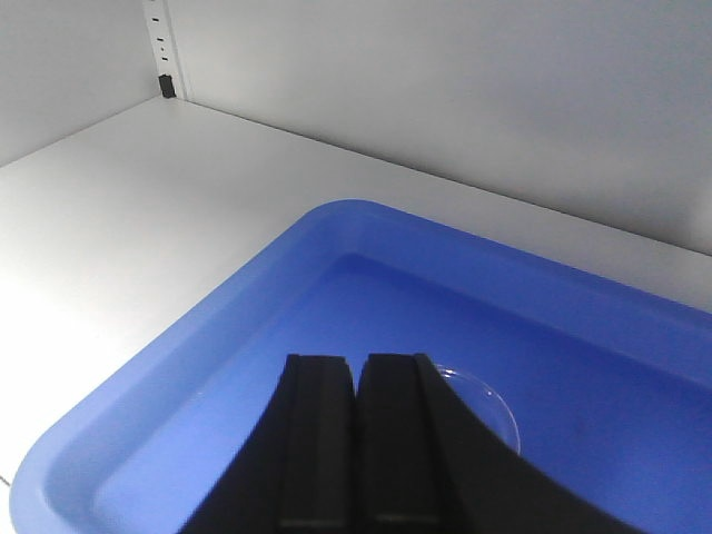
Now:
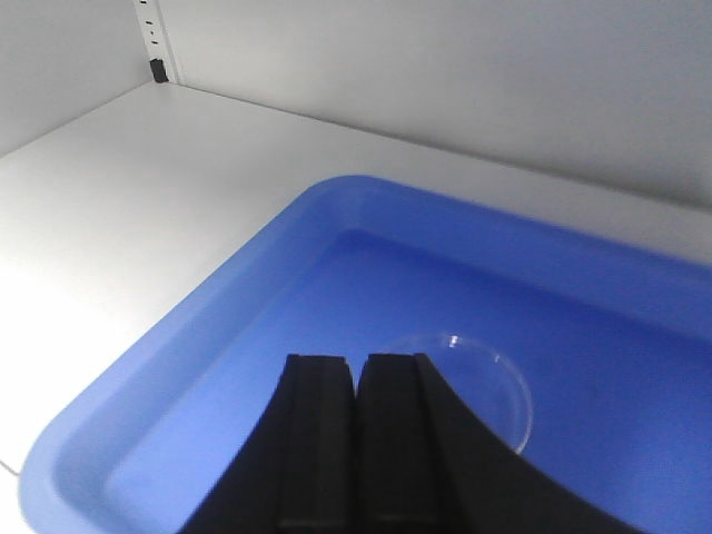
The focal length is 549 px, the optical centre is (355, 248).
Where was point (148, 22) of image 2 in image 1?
[159, 39]
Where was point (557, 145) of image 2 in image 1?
[554, 181]
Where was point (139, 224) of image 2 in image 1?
[140, 236]
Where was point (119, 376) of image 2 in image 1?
[116, 389]
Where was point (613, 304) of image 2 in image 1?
[603, 340]
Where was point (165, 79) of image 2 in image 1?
[173, 95]
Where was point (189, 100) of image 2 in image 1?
[195, 116]
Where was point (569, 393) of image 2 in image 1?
[557, 427]
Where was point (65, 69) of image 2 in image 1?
[74, 80]
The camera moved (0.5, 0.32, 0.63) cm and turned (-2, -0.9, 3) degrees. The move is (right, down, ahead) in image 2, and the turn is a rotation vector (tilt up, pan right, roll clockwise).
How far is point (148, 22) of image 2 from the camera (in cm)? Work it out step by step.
Same point in image 1: (159, 39)
Lens distortion: small
With the camera's turn undone = (159, 39) rotated by (2, 0.9, -3) degrees = (155, 28)
Parallax in x = 155 − 148 = 7 px, too small to triangulate
Depth ≈ 54.4 cm
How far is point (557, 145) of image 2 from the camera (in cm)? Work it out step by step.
Same point in image 1: (554, 181)
Lens distortion: small
With the camera's turn undone = (554, 181) rotated by (2, 0.9, -3) degrees = (561, 150)
Parallax in y = 150 − 145 = 5 px, too small to triangulate
Depth ≈ 40.4 cm
